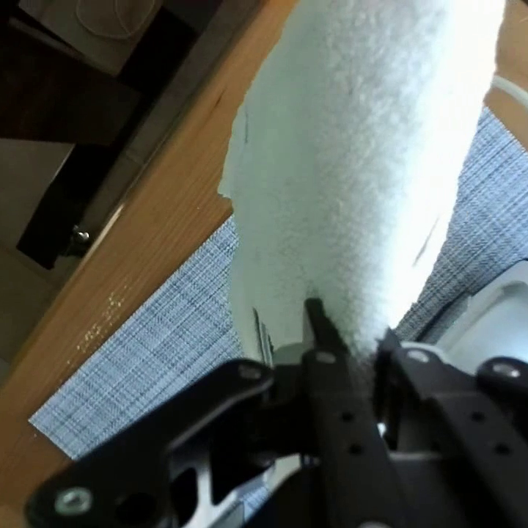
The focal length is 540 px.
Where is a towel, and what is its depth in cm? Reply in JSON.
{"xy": [346, 169], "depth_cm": 16.4}
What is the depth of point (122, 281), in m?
0.440
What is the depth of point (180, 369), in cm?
45.5
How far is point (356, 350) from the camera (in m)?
0.146
